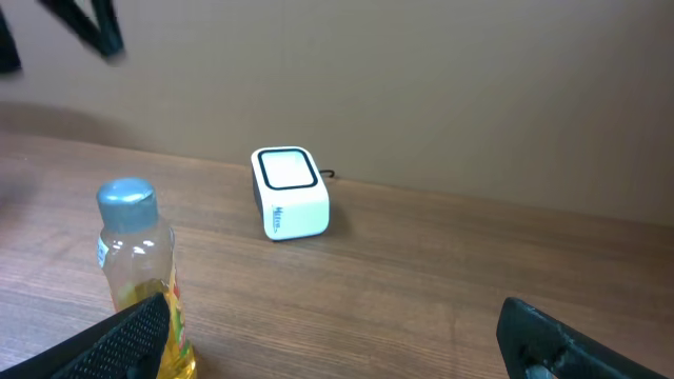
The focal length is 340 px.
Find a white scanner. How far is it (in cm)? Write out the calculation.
Position in the image: (286, 192)
Edge pixels: (256, 197), (326, 185)
Size in the image = sqrt((326 - 256)^2 + (197 - 185)^2) = 71 px
Real size ≈ 9.4 cm
Depth = focal length * real size / size in the image = 340 * 9.4 / 71 = 45.0 cm
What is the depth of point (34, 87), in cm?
69.6
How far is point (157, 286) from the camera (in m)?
0.192
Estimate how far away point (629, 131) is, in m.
0.523
